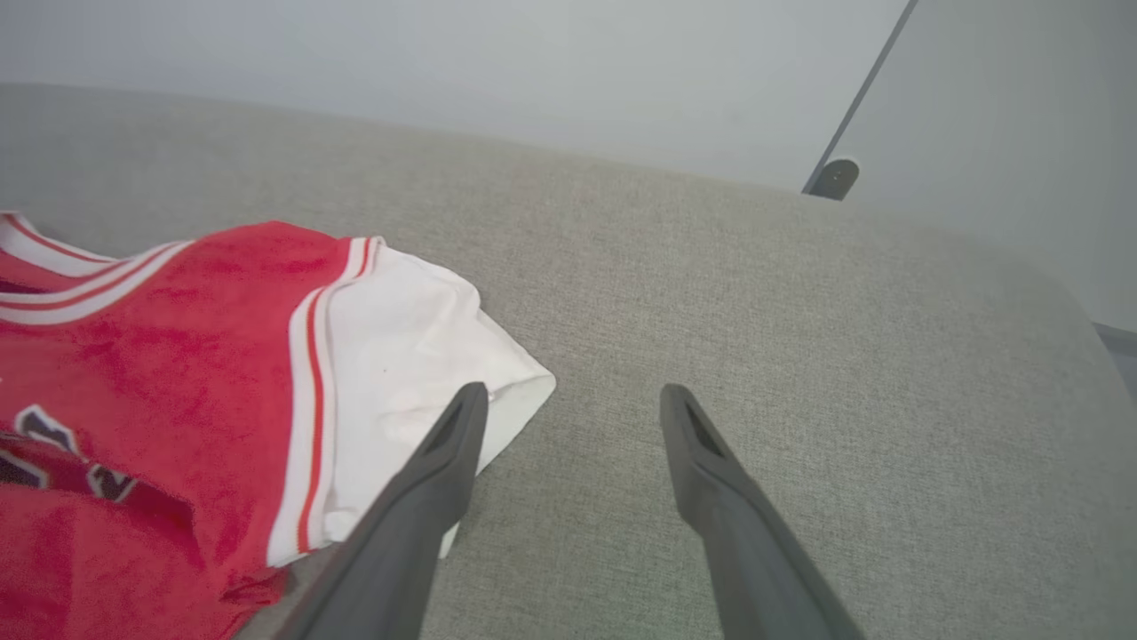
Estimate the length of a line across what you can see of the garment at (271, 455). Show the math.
Real span ≈ 17.3 cm
Edge pixels: (267, 601), (279, 223)
Span in the image = √((279 − 267)² + (601 − 223)²) = 378 px
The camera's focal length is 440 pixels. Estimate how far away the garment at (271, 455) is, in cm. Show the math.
Distance from the camera = focal length × real span / span in the image = 440 × 17.3 / 378 = 20.1 cm
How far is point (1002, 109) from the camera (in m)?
0.435
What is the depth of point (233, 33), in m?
0.477
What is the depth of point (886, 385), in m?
0.230
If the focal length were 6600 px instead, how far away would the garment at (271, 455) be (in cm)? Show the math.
Distance from the camera = focal length × real span / span in the image = 6600 × 17.3 / 378 = 302.1 cm
